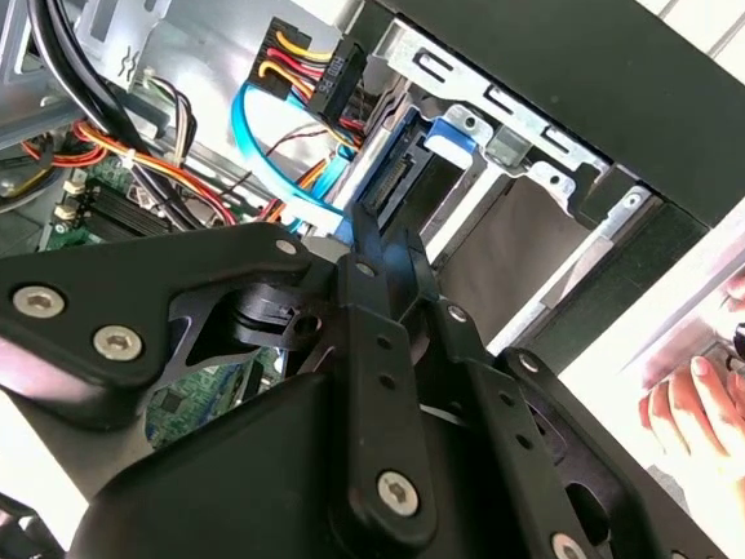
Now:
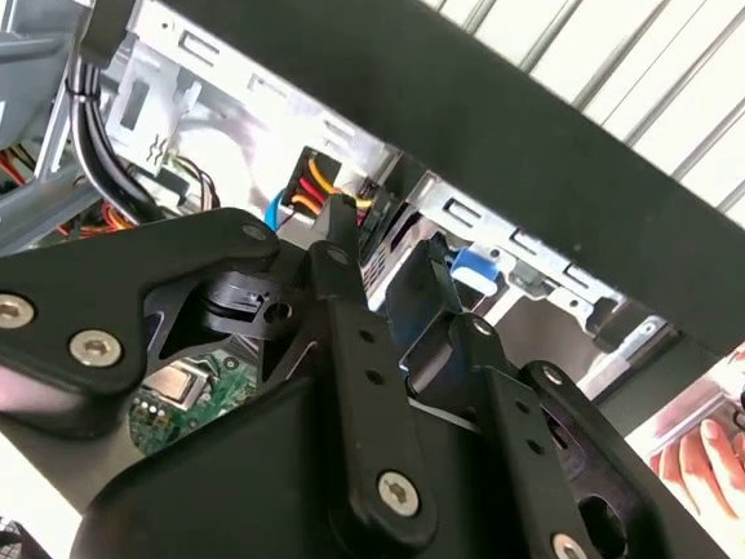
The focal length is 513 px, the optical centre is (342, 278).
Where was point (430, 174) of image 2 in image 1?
[398, 24]
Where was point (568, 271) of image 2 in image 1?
[547, 133]
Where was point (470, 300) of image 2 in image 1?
[448, 179]
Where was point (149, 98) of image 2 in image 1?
[119, 5]
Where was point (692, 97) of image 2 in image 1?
[682, 16]
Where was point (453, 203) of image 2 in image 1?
[424, 54]
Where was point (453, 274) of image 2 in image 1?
[427, 144]
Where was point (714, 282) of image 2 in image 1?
[700, 138]
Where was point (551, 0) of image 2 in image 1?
out of view
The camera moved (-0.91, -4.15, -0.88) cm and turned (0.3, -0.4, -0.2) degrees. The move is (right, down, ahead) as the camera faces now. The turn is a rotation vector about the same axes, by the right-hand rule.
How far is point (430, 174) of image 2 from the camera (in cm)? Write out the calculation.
Same point in image 1: (398, 24)
Lens distortion: small
With the camera's turn undone = (398, 24) rotated by (-0.3, 0.4, 0.2) degrees = (402, 27)
Disparity in y = 27 − 174 = -147 px
Pixels from centre = 27 − 278 = -251 px
Depth = (focal length × move down − pixels from centre × move ahead) / disparity = (513 × (-4.15) − (-251) × (-0.88)) / (-147) = (-2128.95 − 220.88) / (-147) = -2349.83 / (-147) = 16.0 cm
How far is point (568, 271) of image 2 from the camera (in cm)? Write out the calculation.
Same point in image 1: (547, 133)
Lens distortion: small
With the camera's turn undone = (547, 133) rotated by (-0.3, 0.4, 0.2) degrees = (551, 136)
Disparity in y = 136 − 271 = -135 px
Pixels from centre = 136 − 278 = -142 px
Depth = (focal length × move down − pixels from centre × move ahead) / disparity = (513 × (-4.15) − (-142) × (-0.88)) / (-135) = (-2128.95 − 124.96) / (-135) = -2253.91 / (-135) = 16.7 cm
